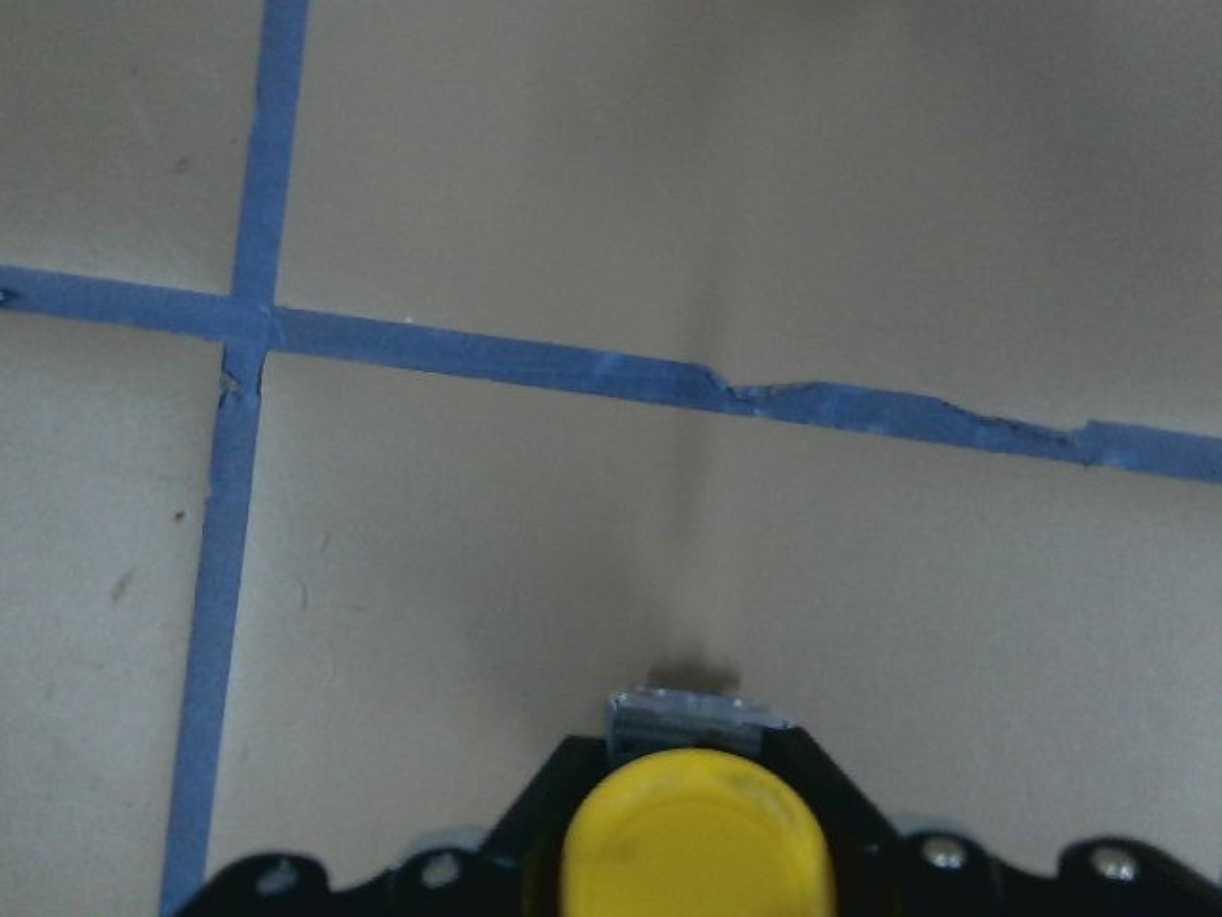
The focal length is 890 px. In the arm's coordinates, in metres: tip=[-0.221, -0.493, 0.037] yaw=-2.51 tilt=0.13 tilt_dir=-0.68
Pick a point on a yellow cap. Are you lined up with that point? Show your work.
Yellow cap: at (690, 831)
Spot straight below the gripper: (680, 778)
Error right in the picture ≈ 0.000 m
Error up in the picture ≈ 0.007 m (as if seen from straight overhead; perspective puts the point's pixel below the landing spot)
Picture right, in the arm's axes = (cos(yaw), sin(yaw)) = (cos(-2.51), sin(-2.51)) = (-0.807, -0.590)
Picture up, in the arm's axes = (-sin(yaw), cos(yaw)) = (0.590, -0.807)
Move = error right × picture right + error up × picture up = 0.000 × (-0.807, -0.590) + 0.007 × (0.590, -0.807) = (0.004, -0.006) m
New position = tip + move = (-0.221, -0.493) + (0.004, -0.006) = (-0.217, -0.499) m
Distance to move = √(0.004² + (-0.006)²) = 0.007 m
Lined up (within 0.02 m)? 0.007 < 0.02, so yes
